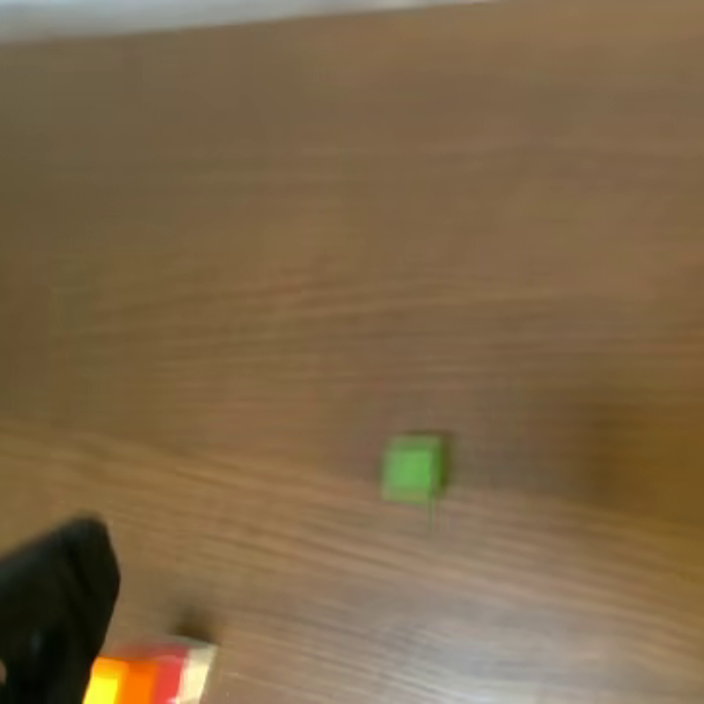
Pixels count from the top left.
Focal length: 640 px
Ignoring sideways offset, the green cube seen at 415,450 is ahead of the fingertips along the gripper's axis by 8.0 inches.
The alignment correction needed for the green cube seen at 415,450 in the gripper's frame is 0.3 inches left and 5.1 inches down.
